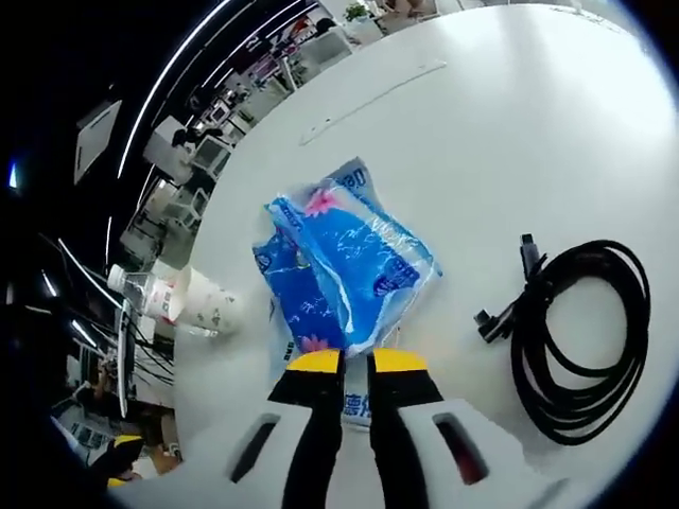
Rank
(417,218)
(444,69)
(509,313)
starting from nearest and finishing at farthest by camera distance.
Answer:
(509,313), (417,218), (444,69)

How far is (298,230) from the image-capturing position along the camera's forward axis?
0.517ft

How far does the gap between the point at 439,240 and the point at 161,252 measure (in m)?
5.346

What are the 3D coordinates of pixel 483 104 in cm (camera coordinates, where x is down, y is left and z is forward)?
(-15.5, -14.4, 17.4)

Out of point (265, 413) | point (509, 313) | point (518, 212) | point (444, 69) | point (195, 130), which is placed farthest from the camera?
point (195, 130)

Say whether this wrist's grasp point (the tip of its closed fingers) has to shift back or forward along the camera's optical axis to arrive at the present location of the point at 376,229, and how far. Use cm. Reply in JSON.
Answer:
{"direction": "forward", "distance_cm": 1.9}

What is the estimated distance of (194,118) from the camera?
266.1 centimetres

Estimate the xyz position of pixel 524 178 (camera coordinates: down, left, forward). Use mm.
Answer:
(-52, -130, 123)

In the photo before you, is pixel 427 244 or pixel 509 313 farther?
pixel 427 244

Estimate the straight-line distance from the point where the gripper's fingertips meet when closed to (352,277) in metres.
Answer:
0.040

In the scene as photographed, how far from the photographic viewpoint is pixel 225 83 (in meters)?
2.496

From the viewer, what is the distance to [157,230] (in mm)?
3430

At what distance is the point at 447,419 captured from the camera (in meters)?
0.048

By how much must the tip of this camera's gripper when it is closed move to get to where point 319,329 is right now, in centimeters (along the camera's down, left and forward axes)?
(-0.2, 3.1, 1.3)

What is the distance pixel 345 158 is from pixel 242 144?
0.742 meters

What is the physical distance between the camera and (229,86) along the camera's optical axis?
256.7cm

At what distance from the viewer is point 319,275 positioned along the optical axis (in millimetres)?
142

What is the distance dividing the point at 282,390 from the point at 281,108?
870 mm

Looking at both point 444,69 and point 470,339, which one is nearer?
point 470,339

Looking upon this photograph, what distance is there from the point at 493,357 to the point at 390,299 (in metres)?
0.071

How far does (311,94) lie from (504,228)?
0.646 meters

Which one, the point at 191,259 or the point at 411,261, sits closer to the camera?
the point at 411,261

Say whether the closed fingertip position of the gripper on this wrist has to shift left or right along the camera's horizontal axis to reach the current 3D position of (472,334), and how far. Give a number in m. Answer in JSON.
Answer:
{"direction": "right", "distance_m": 0.059}

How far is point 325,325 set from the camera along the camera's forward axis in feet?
0.457

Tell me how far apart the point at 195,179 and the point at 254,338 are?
3293 millimetres

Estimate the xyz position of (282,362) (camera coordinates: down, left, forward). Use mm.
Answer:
(96, 57, 166)

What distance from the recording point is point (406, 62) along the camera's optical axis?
0.323 m
